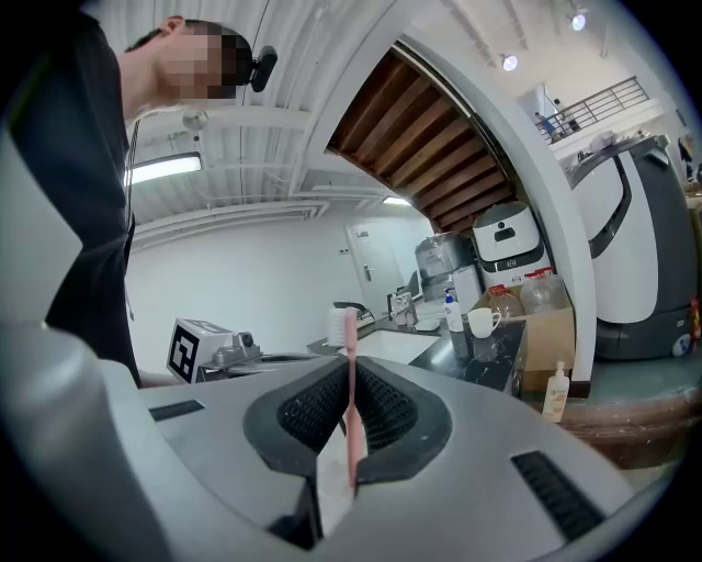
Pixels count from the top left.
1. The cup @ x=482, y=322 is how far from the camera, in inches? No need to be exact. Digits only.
17
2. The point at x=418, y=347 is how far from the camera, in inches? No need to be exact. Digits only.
23
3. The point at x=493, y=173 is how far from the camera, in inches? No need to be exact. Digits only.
57
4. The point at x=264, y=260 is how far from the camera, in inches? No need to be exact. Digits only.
98
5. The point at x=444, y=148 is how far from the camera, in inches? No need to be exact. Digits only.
55
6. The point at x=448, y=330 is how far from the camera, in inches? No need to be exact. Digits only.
24
